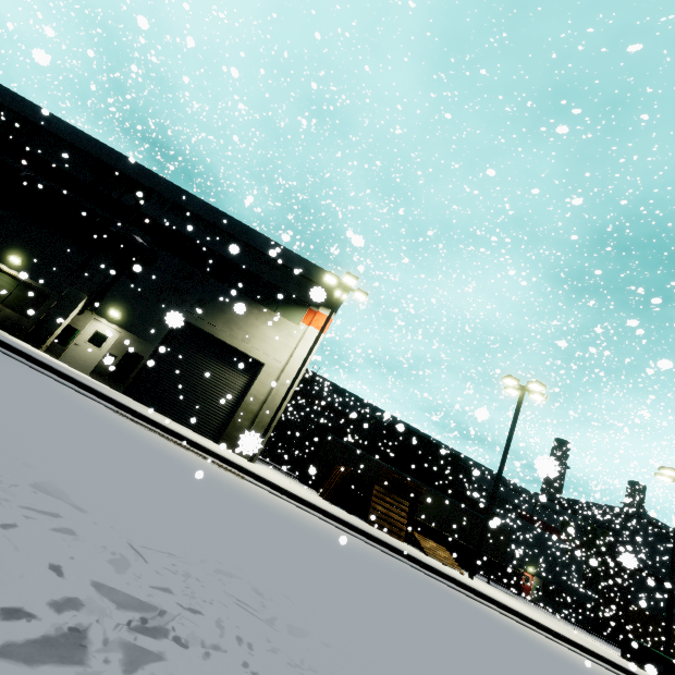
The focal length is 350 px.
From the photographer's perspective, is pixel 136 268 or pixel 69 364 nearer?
pixel 136 268

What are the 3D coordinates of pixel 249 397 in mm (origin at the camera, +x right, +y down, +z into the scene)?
(-4421, 3035, 17462)

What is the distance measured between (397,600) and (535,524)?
47.4 metres

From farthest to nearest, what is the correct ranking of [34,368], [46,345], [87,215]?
1. [87,215]
2. [46,345]
3. [34,368]

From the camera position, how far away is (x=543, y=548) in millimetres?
41554

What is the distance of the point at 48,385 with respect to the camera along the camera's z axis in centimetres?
803

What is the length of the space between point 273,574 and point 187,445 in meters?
8.02

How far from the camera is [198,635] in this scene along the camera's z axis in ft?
5.91

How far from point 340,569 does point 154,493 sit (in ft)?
9.58

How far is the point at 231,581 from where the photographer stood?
2.66 m

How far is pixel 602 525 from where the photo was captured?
49.9m

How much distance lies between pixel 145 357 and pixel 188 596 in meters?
17.0

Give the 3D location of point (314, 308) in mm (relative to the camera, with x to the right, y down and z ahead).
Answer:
(-1338, -1631, 19648)

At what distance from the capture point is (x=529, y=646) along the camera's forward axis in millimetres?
7425

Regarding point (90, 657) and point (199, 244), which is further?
point (199, 244)

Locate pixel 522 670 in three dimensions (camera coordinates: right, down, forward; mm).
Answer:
(2578, 4653, 4888)

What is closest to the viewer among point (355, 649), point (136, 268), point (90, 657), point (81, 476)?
point (90, 657)

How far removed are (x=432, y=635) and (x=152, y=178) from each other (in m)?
22.7

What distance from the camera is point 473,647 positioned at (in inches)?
184

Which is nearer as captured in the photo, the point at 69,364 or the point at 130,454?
the point at 130,454

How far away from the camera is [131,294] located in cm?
1756

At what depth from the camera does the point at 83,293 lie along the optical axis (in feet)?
55.2

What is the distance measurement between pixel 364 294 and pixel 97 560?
1681cm
